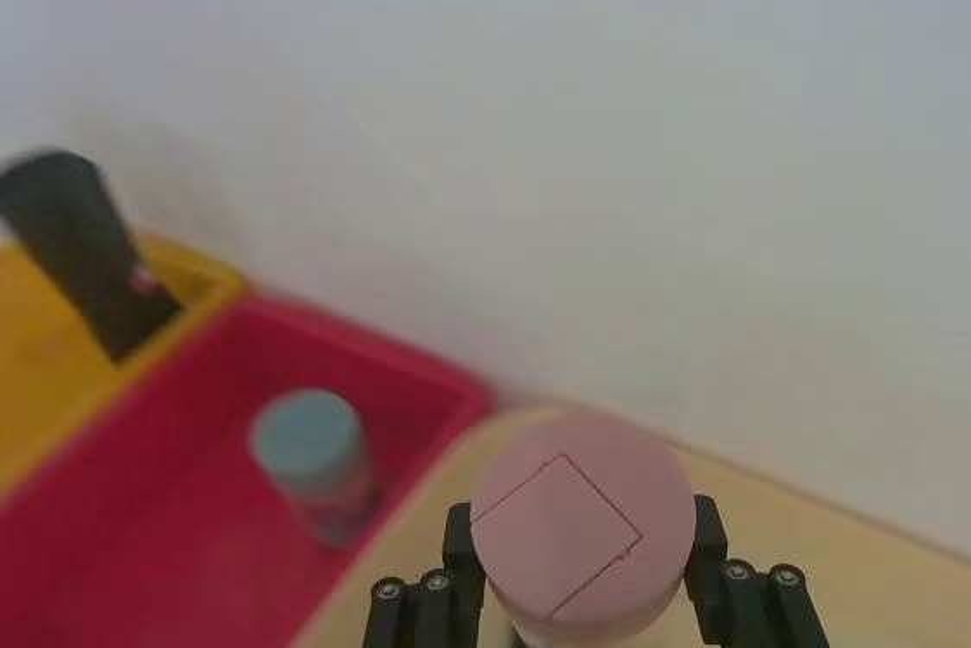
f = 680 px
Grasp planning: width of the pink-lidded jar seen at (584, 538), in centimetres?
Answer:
roughly 5.1 cm
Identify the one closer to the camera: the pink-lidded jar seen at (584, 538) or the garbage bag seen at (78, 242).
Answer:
That would be the pink-lidded jar.
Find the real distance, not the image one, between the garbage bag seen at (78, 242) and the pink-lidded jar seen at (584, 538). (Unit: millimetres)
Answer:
Around 331 mm.
